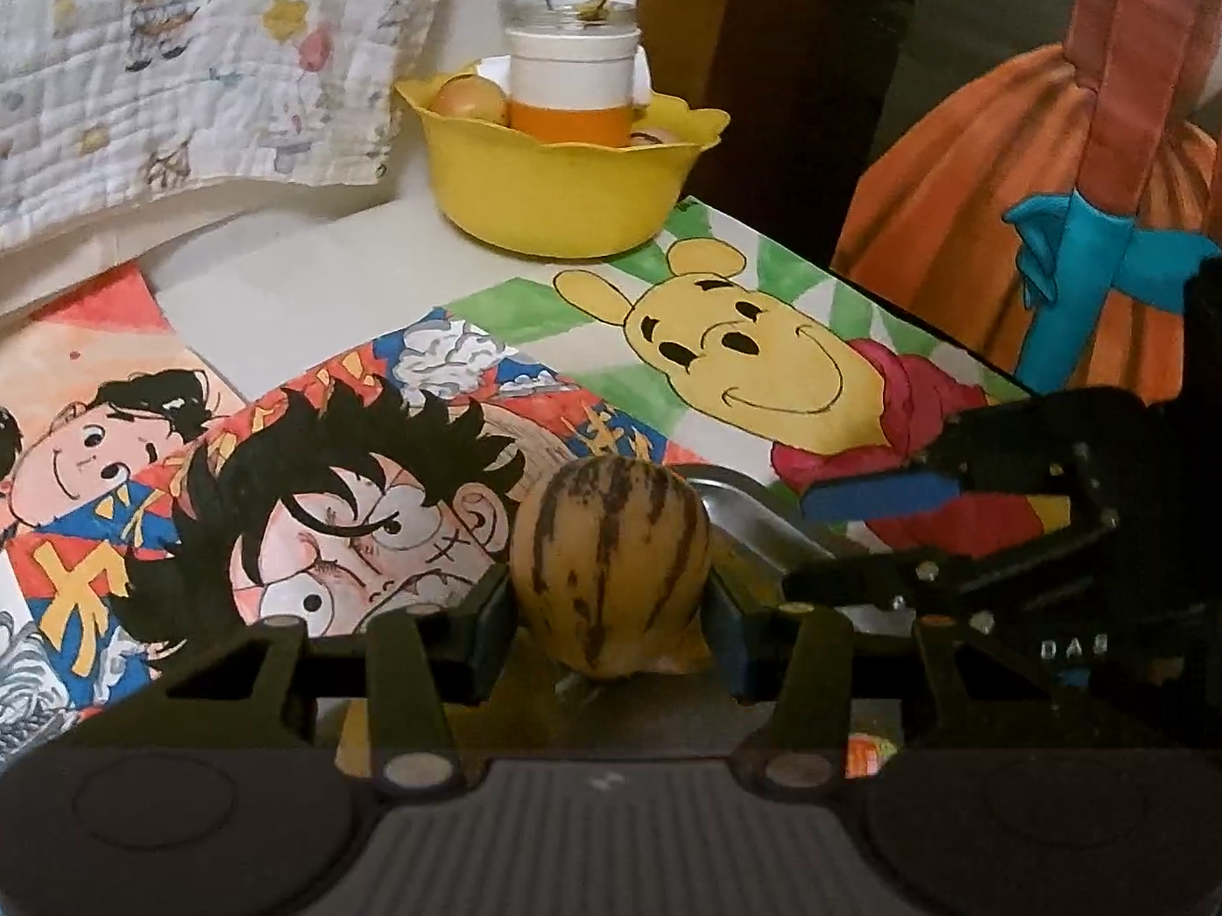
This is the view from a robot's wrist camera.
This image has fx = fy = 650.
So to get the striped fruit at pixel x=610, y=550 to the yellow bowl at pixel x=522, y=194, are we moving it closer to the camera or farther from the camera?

farther

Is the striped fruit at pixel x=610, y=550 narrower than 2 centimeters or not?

No

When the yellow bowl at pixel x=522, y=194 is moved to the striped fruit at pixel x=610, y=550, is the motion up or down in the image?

down

